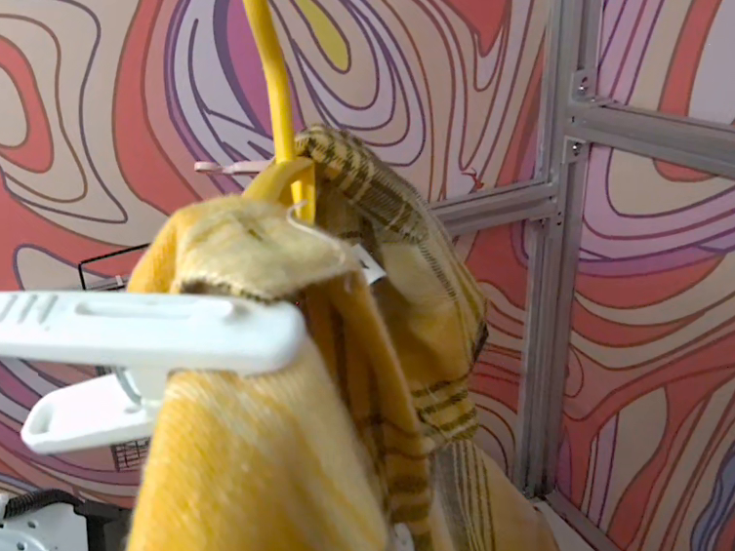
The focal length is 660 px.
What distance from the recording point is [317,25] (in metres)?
0.673

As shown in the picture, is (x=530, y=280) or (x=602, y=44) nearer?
(x=602, y=44)

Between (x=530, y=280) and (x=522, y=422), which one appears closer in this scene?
(x=530, y=280)

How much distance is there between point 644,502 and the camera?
86.0 centimetres

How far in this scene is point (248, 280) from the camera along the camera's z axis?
115mm

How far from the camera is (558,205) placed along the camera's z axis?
2.775 feet

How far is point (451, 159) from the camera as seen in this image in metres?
0.792

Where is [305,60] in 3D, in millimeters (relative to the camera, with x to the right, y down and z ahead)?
(-68, -201, 678)

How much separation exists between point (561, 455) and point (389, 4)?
588 millimetres

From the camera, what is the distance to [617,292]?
2.742ft

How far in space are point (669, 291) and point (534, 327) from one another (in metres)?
0.170

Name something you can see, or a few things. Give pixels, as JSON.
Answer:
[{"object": "white plastic clothespin", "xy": [100, 328]}]

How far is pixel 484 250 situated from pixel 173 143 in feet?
1.297

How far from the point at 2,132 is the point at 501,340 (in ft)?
2.107

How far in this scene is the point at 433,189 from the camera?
79.7 cm

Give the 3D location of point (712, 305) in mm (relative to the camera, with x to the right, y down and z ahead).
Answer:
(303, 29, 744)

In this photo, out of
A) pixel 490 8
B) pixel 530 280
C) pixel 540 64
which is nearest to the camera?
pixel 490 8

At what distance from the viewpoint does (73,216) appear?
2.031 ft
